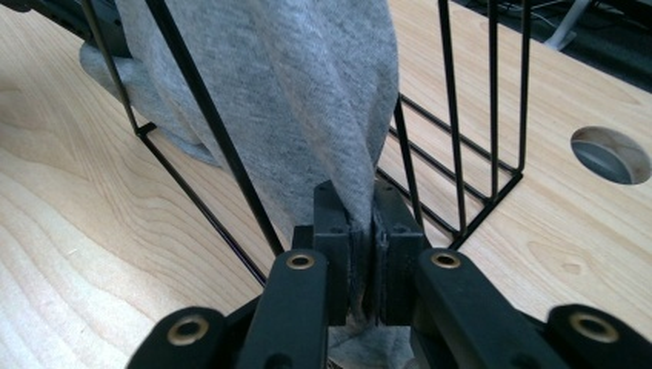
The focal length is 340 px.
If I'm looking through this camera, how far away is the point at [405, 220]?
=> ~81 mm
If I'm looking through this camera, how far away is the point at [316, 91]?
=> ~80 mm
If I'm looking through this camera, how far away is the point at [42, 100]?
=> ~236 mm
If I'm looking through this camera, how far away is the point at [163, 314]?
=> ~161 mm
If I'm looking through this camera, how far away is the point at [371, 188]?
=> ~90 mm
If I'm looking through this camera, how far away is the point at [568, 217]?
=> ~198 mm
